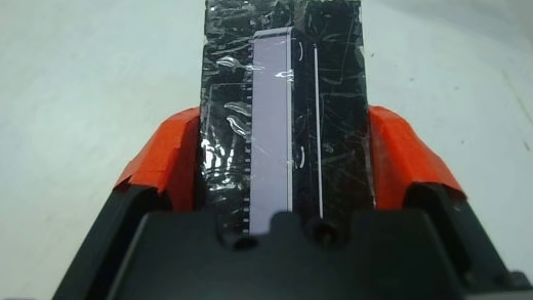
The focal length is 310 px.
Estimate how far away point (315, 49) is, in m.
0.116
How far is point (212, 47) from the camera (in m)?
0.116
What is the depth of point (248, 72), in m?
0.113
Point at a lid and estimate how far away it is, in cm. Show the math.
Position in the image: (283, 121)
Edges: (200, 121), (367, 112)
Apparent span = sqrt((367 - 200)^2 + (121 - 112)^2) = 167 px
Real span ≈ 6.0 cm
Distance from the camera = focal length * real span / apparent span = 310 * 6.0 / 167 = 11.1 cm
